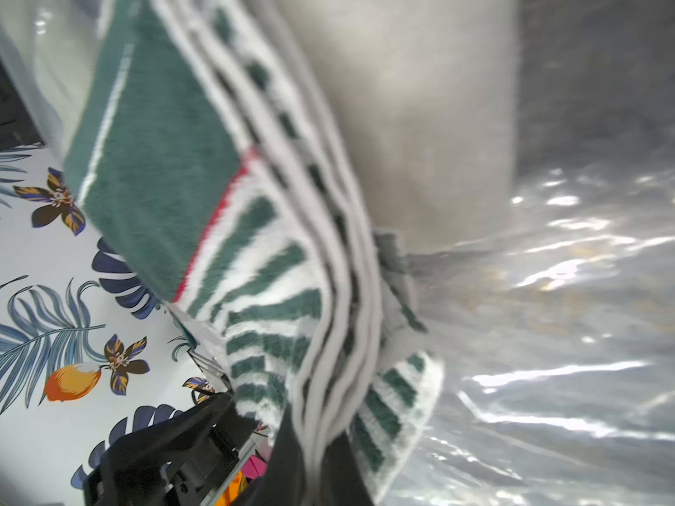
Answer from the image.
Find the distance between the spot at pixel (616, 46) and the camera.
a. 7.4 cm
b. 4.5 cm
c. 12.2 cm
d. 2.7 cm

a. 7.4 cm

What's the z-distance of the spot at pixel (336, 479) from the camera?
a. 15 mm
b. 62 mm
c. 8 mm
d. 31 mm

b. 62 mm

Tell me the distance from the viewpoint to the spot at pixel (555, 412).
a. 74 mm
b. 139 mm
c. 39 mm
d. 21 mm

b. 139 mm

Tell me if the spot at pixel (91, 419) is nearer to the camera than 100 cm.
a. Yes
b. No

a. Yes

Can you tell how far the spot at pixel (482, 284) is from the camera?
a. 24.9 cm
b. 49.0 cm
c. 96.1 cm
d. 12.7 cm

d. 12.7 cm

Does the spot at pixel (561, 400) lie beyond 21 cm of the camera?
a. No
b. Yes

a. No

